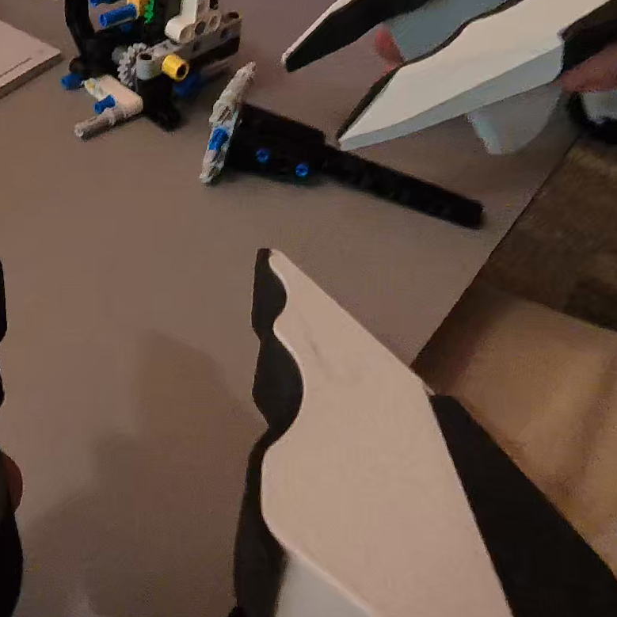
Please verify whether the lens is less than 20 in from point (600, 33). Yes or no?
Yes
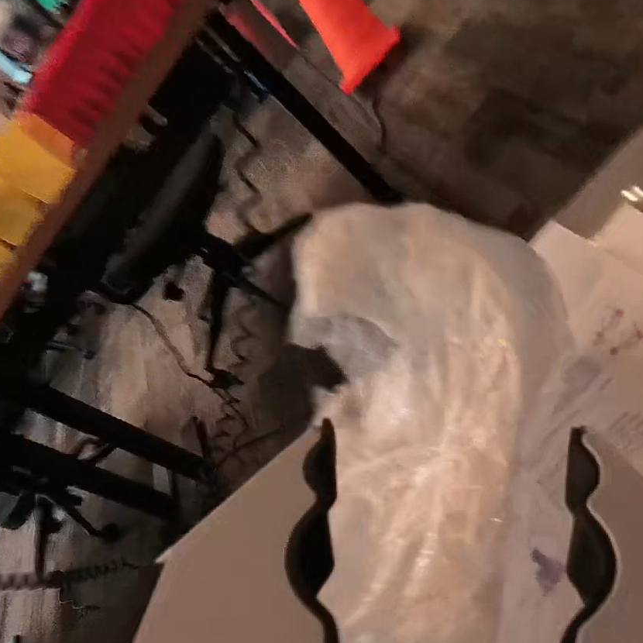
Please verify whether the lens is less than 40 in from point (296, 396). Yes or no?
No
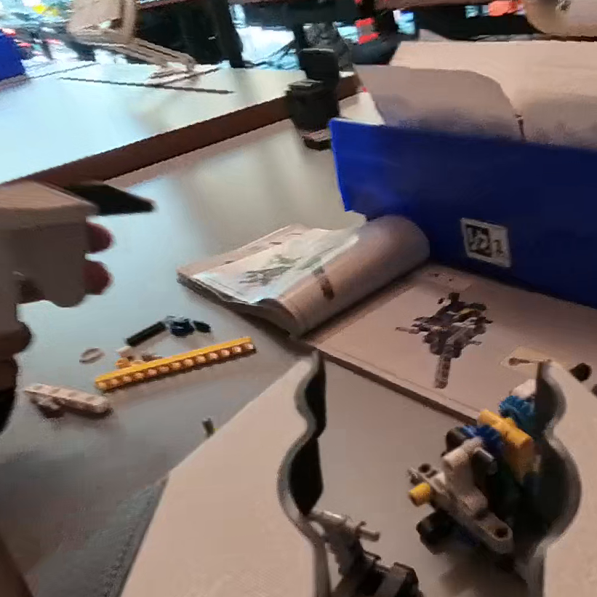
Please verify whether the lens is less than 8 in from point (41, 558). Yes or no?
No
